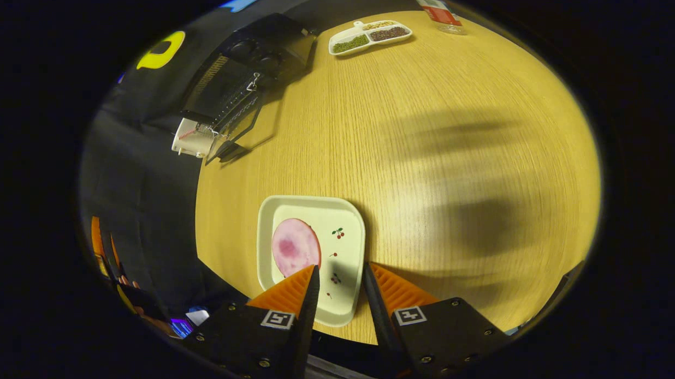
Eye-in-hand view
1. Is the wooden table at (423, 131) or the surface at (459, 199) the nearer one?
I'd say the surface at (459, 199).
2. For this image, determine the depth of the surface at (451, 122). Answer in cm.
Around 12.4 cm.
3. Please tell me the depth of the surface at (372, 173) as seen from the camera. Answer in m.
The depth is 0.161 m.
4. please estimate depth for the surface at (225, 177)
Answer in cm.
Depth: 36.4 cm.
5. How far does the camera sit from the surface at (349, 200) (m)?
I'd estimate 0.167 m.
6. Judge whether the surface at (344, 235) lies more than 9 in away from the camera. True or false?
false
